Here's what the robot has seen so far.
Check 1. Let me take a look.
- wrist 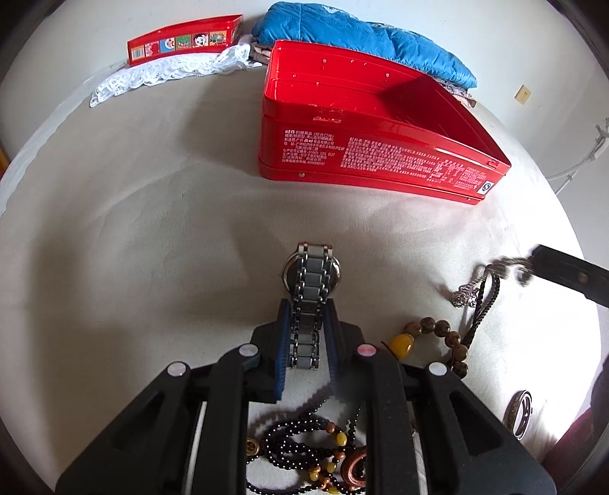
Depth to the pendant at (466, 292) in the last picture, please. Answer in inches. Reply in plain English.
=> It's 6in away.
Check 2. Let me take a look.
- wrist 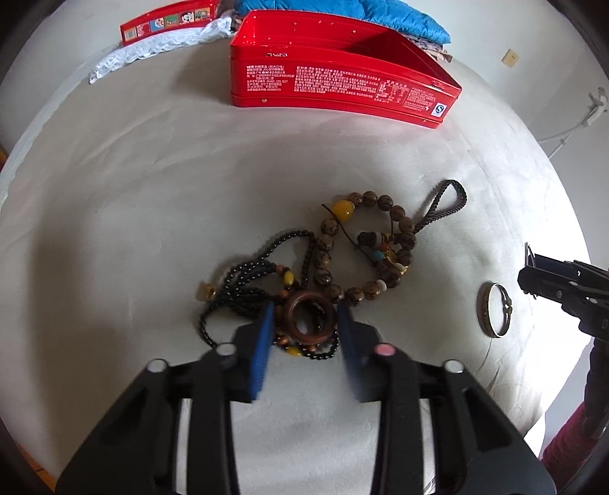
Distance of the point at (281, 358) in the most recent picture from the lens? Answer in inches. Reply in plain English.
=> Depth: 5in.
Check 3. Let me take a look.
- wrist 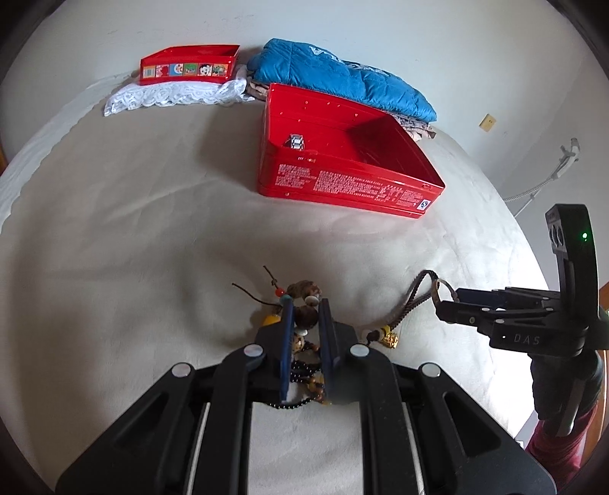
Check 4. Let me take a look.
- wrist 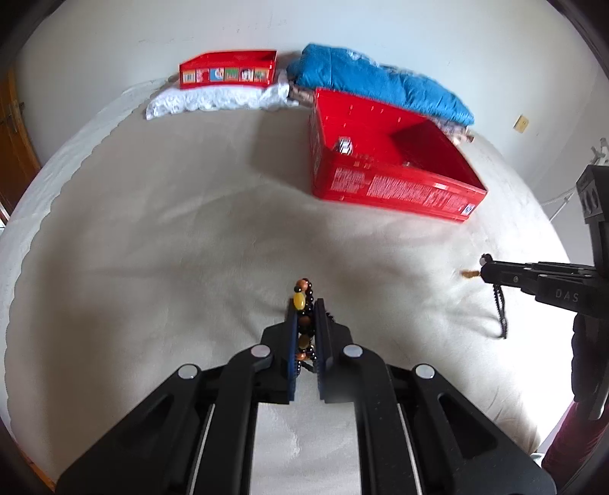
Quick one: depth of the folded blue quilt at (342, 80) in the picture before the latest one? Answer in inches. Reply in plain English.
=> 16in from the camera.
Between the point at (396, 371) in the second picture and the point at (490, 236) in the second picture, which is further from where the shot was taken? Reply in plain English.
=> The point at (490, 236) in the second picture sits farther back.
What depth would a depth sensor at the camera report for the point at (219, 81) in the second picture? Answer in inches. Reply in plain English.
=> It's roughly 8in from the lens.
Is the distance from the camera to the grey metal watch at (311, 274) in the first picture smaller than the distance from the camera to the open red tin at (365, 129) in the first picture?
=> yes
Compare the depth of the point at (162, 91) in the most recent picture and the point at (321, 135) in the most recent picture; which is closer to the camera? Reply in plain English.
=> Going with the point at (321, 135) in the most recent picture.
